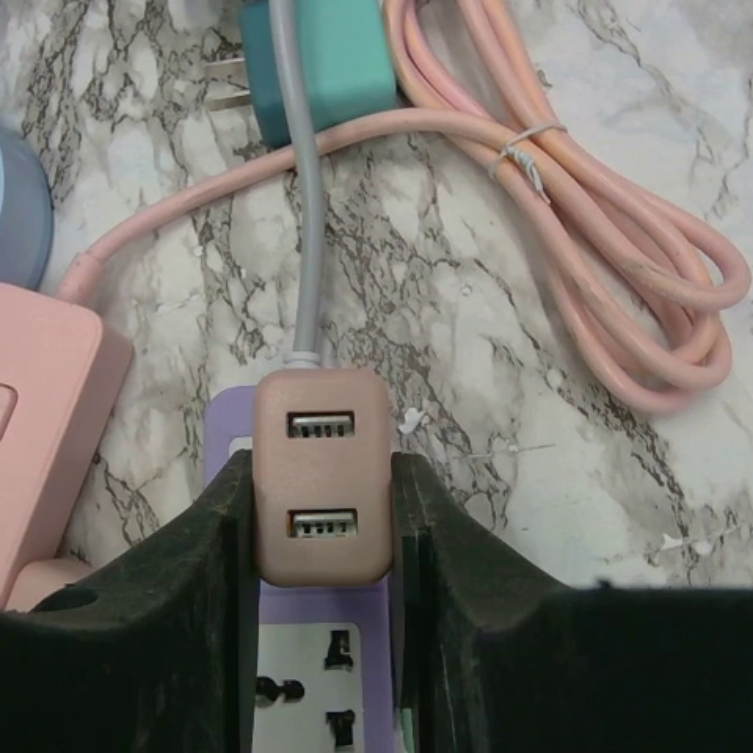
Within the camera frame, is the plug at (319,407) situated up or down from the purple power strip?
up
Does the width of the plug fall short of 40 millimeters?
yes
